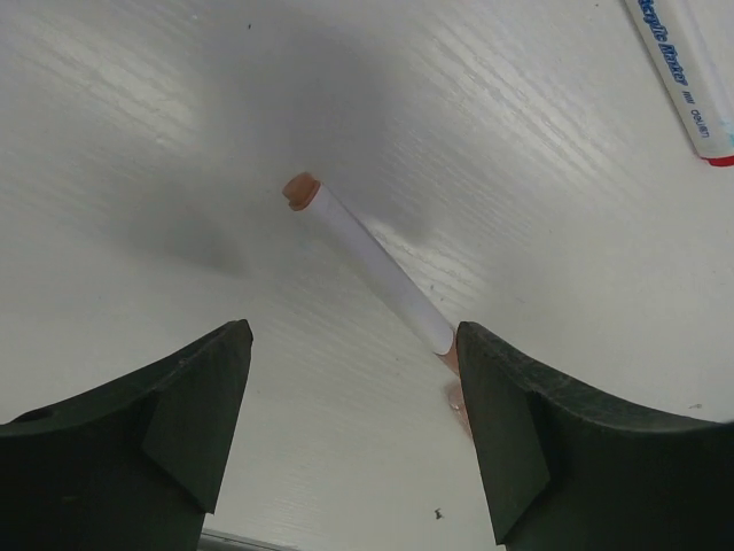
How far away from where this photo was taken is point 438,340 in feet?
0.61

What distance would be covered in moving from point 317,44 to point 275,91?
18 millimetres

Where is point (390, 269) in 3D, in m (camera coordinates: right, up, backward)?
(0.008, 0.005, -0.169)

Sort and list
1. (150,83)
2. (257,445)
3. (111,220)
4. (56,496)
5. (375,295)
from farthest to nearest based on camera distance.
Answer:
(257,445) > (375,295) > (111,220) > (150,83) > (56,496)

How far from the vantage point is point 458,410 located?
21.5 cm

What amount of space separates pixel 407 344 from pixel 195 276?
0.09m

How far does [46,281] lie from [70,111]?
63 mm

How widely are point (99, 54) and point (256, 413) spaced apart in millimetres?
150

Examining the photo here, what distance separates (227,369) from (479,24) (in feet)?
0.41

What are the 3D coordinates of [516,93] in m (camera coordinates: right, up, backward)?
(0.046, 0.059, -0.141)

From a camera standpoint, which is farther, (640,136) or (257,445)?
(257,445)

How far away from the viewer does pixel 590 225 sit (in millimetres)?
171

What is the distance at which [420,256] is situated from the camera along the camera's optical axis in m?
0.17

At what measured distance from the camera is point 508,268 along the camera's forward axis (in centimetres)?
17.8

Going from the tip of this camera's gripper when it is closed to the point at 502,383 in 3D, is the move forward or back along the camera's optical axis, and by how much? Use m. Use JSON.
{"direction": "back", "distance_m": 0.048}

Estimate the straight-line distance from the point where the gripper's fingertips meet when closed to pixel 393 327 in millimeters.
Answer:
41

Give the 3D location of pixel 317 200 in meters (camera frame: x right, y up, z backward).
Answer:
(-0.017, 0.027, -0.147)

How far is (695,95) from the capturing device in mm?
142

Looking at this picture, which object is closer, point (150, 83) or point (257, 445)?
point (150, 83)

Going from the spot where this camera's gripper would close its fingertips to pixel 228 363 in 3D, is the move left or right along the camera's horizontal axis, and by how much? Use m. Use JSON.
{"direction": "left", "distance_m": 0.035}

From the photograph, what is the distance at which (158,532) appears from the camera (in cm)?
8.8

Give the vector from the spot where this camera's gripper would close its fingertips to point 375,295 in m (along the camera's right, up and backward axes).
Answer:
(0.008, 0.011, -0.028)

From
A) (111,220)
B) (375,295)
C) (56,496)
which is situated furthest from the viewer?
(375,295)

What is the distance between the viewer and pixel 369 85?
0.13m

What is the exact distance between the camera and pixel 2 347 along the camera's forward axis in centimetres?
16.9

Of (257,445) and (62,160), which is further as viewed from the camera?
(257,445)

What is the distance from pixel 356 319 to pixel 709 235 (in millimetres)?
148
